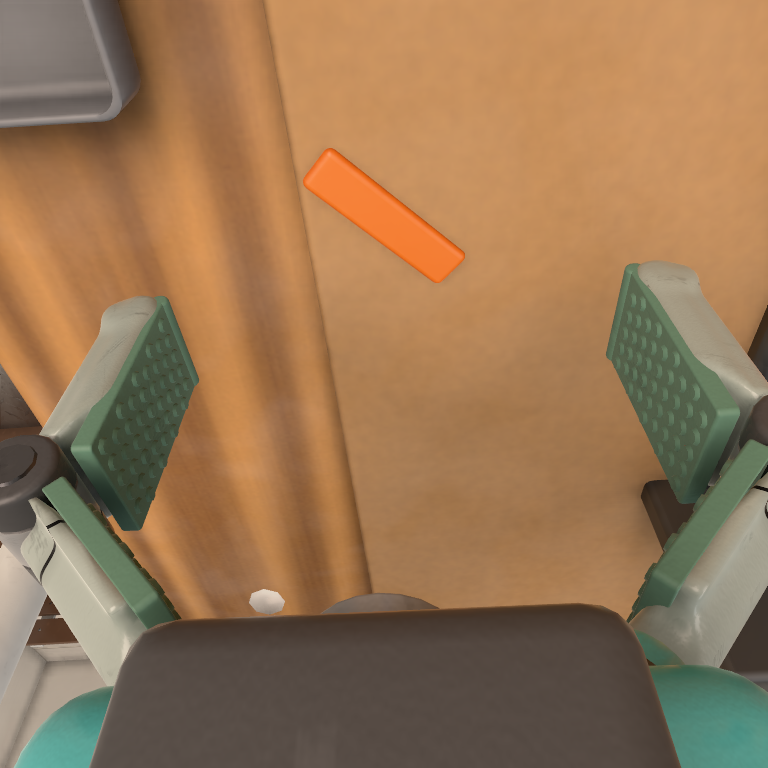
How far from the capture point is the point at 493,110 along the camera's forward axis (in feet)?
0.485

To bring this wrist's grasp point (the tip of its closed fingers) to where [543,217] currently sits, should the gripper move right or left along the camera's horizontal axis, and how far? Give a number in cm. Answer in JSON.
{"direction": "right", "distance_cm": 4.2}

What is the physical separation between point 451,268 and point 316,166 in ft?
0.157

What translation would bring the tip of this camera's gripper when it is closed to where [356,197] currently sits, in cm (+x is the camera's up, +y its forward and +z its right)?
(3.6, 2.4, -1.0)

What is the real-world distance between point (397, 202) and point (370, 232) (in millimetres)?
11

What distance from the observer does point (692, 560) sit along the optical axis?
75 millimetres

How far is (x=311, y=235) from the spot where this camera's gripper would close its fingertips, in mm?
50

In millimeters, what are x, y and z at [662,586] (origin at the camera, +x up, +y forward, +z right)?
(-25, 74, 34)

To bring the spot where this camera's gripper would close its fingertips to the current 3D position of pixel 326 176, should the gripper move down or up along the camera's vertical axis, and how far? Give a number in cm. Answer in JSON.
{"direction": "up", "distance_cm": 4.0}

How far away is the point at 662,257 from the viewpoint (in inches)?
6.94

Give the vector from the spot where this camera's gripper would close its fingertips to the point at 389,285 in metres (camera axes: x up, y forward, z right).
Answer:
(0.016, 0.045, -0.001)

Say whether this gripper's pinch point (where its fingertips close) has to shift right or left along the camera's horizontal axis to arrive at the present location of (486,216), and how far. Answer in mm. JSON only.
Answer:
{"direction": "right", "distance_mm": 26}

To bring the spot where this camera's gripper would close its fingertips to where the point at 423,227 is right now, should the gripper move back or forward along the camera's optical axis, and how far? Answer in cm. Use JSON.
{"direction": "forward", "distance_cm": 3.1}

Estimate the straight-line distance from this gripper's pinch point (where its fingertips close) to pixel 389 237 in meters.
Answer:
0.042

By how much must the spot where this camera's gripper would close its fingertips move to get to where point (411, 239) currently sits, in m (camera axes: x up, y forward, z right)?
(0.027, 0.033, 0.005)

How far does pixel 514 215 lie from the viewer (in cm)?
16.7

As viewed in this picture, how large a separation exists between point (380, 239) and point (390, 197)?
0.49 inches

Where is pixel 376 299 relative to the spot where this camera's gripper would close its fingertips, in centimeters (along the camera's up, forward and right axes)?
(1.2, 4.9, -0.5)

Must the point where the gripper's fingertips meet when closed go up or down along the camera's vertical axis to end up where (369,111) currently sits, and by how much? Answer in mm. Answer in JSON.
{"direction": "up", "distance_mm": 53}

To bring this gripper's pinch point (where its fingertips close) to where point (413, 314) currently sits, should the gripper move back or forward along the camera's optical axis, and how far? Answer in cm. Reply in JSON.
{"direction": "forward", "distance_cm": 5.3}
